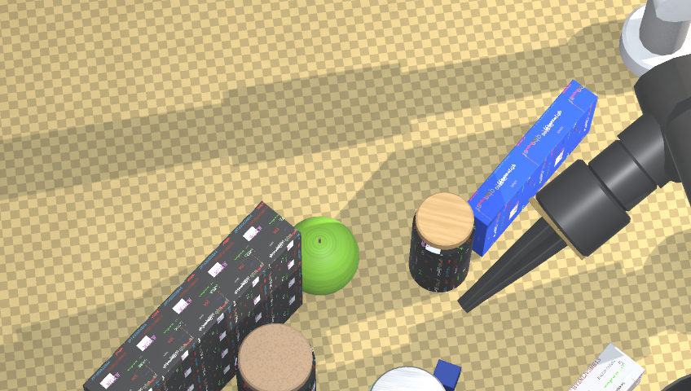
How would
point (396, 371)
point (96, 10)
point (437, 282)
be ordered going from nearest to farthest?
point (396, 371)
point (437, 282)
point (96, 10)

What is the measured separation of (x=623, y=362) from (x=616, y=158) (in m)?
0.235

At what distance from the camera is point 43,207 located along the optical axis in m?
2.471

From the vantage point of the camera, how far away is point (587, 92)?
2433mm

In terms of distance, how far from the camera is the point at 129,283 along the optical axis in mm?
2437

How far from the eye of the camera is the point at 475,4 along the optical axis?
2.576 meters

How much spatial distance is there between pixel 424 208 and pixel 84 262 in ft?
1.273

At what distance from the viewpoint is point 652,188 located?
7.460 ft

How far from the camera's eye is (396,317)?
2424 millimetres

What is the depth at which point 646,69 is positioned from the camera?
2513 millimetres

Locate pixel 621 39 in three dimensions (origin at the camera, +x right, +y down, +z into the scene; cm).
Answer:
(31.0, -17.5, 253.3)

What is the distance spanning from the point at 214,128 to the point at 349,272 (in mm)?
249

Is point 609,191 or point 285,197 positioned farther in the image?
point 285,197

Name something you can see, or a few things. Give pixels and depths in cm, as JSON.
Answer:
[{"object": "jar", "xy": [442, 242], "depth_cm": 231.3}, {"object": "cube", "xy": [447, 375], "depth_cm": 237.2}]

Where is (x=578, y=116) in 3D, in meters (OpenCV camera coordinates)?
(0.250, -0.084, 2.422)

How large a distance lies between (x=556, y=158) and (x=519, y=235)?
93 mm

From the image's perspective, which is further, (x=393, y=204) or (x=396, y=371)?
(x=393, y=204)

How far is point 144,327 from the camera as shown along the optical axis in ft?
7.225
